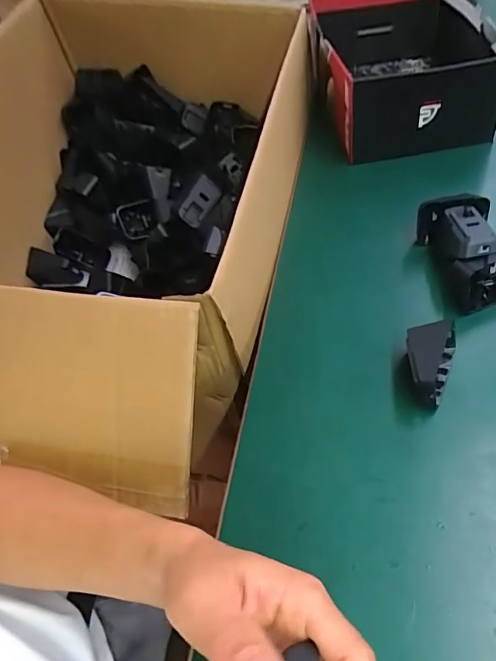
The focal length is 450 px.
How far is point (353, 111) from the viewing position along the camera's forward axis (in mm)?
556

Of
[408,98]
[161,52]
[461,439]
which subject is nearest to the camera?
[461,439]

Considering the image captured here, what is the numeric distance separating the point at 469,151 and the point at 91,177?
1.713ft

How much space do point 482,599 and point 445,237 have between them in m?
0.350

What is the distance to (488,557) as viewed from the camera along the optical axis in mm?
255

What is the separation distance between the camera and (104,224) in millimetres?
749

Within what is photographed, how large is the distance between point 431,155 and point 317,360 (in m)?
0.323

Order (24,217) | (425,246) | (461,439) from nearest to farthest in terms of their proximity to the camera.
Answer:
(461,439), (425,246), (24,217)

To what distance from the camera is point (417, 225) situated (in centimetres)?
48.1

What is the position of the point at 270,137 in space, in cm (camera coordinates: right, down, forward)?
(3.4, -19.5, 53.7)

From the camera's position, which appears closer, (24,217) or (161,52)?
(161,52)

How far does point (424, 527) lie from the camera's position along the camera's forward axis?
0.280m

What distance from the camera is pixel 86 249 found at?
736 mm

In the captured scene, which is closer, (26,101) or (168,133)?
(168,133)

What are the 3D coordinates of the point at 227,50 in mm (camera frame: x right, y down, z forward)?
(-14, -387, 767)

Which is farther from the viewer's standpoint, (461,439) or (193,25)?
(193,25)

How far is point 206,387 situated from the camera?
18.20 inches

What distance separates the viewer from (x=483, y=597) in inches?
9.38

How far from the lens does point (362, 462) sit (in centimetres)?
33.2

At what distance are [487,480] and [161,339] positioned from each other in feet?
0.895

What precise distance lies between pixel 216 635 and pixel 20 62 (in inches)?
32.96

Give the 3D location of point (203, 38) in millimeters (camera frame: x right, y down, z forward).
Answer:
(-45, -394, 758)

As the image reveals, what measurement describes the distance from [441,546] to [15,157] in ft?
2.908
